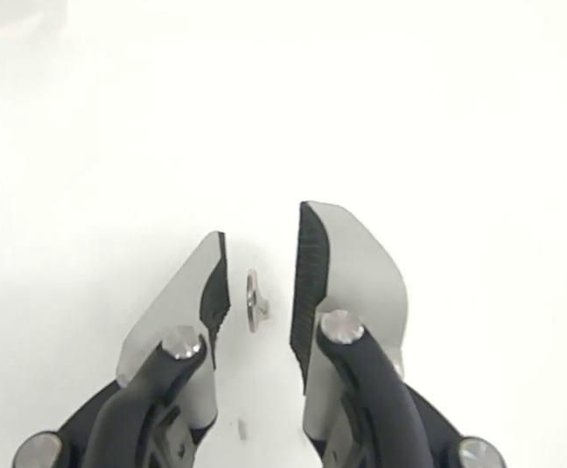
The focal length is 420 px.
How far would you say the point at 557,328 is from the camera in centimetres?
21.5

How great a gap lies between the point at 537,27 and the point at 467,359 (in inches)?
7.64

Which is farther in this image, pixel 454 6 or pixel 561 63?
pixel 561 63

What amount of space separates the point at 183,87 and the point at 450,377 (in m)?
0.167

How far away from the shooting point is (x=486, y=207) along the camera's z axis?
20.6 cm

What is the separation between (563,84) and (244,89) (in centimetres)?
19.4

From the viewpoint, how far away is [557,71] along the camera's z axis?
24.5 centimetres

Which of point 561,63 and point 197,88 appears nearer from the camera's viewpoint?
point 197,88

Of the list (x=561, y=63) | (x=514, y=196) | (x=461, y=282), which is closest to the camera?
(x=461, y=282)

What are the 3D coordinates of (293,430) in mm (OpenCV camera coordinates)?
(4, 74, 157)

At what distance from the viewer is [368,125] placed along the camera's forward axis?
0.189 m

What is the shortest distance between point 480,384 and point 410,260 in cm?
6.5

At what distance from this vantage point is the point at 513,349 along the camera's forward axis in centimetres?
20.1

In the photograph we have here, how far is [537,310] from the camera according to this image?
0.211 metres

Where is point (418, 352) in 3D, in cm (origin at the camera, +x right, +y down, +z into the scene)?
(5.8, 5.0, 18.2)

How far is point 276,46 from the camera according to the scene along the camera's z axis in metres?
0.178

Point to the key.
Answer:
(253,301)

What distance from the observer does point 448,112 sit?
0.206 metres
